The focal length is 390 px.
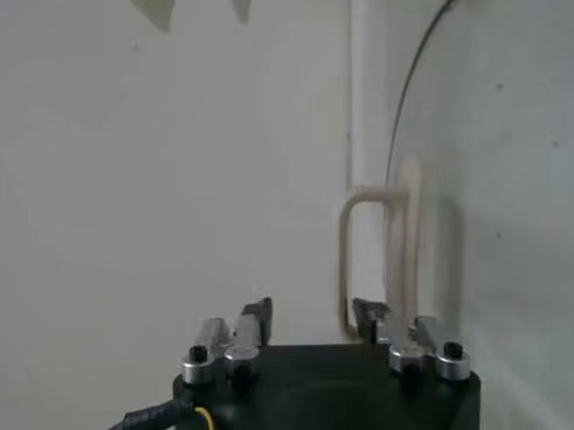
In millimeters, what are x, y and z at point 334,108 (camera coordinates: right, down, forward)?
(72, -161, 581)

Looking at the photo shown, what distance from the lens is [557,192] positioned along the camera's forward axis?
139 millimetres

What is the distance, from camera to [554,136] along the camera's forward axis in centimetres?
14.0

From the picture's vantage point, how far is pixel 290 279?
60.9 centimetres

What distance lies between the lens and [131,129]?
585 mm

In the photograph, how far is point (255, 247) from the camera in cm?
60.4

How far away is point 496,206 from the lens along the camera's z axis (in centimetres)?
18.0

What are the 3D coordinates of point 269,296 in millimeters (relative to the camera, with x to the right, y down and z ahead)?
(-28, 129, 612)

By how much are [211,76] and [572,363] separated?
55.8 centimetres

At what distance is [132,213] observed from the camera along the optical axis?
599 millimetres

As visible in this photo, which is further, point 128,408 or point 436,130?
point 128,408

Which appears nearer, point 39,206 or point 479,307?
point 479,307

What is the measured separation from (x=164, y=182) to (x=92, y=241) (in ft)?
0.48

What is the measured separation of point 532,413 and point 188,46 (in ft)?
1.93

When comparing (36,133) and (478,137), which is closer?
(478,137)

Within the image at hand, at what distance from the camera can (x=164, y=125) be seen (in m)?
0.58

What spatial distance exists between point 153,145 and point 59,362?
38.8 centimetres

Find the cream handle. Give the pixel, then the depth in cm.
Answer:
(367,263), 46.1 cm
